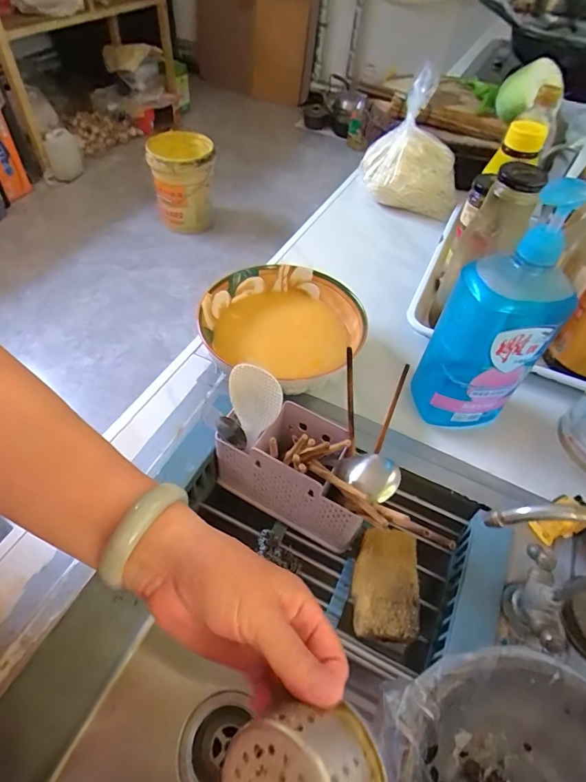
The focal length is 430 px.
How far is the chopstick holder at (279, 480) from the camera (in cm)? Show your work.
Edges: (215, 437), (362, 522)
Real size ≈ 19.5 cm
Apparent size = √((362 − 215)² + (522 − 437)²) = 170 px
Depth = focal length × real size ÷ apparent size = 430 × 19.5 ÷ 170 = 49.3 cm
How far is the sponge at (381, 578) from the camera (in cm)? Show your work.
Edges: (386, 528), (386, 642)
Real size ≈ 12.2 cm
Apparent size = 642 − 528 = 114 px
Depth = focal length × real size ÷ apparent size = 430 × 12.2 ÷ 114 = 46.0 cm
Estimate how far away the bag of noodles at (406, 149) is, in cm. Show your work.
Edges: (427, 63), (435, 220)
Real size ≈ 29.8 cm
Apparent size = √((435 − 427)² + (220 − 63)²) = 157 px
Depth = focal length × real size ÷ apparent size = 430 × 29.8 ÷ 157 = 81.6 cm
